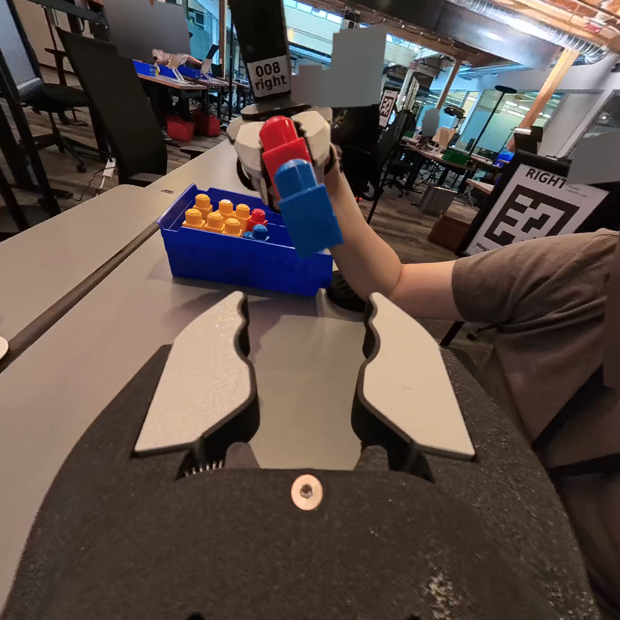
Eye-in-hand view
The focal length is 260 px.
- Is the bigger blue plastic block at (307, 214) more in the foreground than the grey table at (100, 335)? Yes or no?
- yes
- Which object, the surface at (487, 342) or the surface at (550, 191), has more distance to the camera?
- the surface at (487, 342)
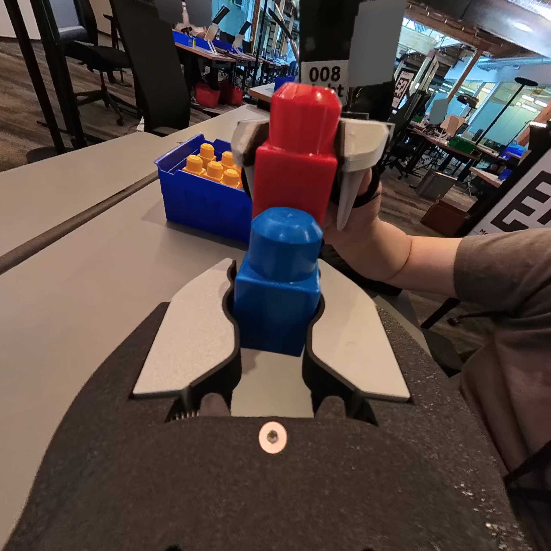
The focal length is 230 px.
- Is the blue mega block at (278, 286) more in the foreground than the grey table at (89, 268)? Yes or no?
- yes
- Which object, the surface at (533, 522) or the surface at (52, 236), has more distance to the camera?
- the surface at (52, 236)
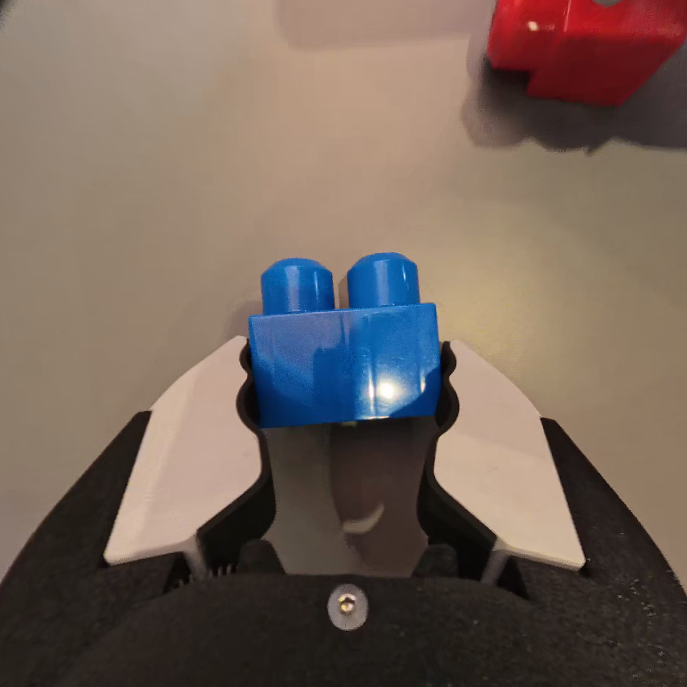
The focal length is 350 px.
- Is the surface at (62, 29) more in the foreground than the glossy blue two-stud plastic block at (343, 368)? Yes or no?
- no
